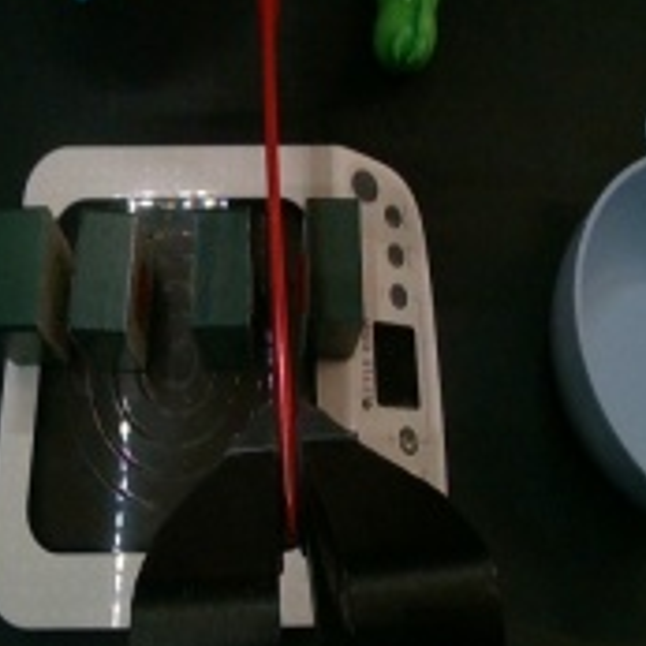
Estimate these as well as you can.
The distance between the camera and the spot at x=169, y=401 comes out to eleven inches.
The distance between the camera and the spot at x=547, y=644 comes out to eleven inches.
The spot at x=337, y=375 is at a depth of eleven inches.
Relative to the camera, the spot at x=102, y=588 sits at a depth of nine inches.
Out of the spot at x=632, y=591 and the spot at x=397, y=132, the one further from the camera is the spot at x=397, y=132.
